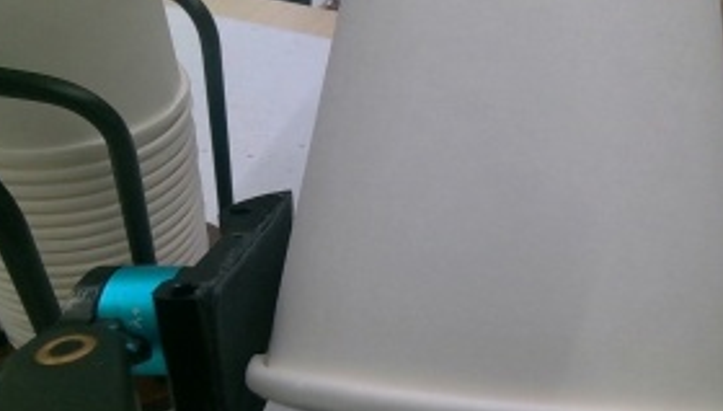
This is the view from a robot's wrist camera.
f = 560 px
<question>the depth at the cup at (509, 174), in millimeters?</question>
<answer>64 millimeters</answer>
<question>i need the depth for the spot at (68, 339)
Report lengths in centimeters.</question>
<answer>7.3 centimeters</answer>
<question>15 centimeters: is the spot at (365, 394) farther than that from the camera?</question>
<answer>no</answer>
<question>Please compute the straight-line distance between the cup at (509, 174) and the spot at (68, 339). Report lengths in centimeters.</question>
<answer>5.8 centimeters</answer>
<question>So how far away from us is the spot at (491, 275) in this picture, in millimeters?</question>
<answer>62 millimeters</answer>
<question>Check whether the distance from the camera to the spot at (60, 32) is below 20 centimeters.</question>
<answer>yes</answer>
